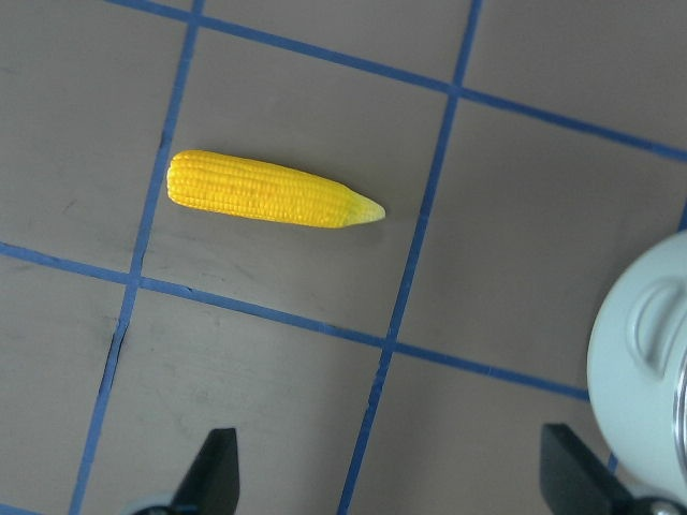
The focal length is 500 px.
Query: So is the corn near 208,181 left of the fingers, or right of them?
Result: Left.
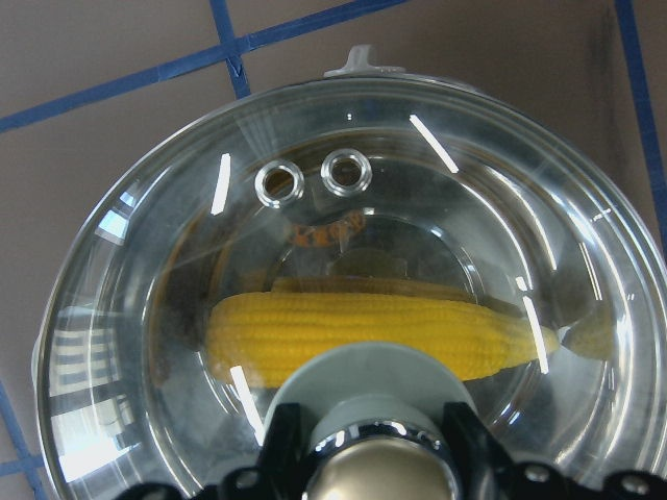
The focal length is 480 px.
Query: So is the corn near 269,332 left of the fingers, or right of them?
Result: Left.
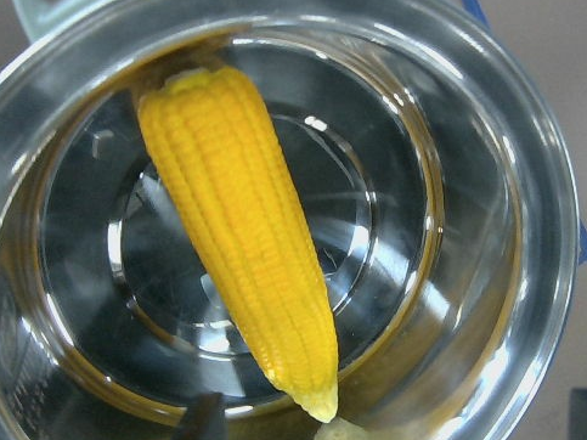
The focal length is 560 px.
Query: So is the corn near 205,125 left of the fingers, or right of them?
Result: Left.
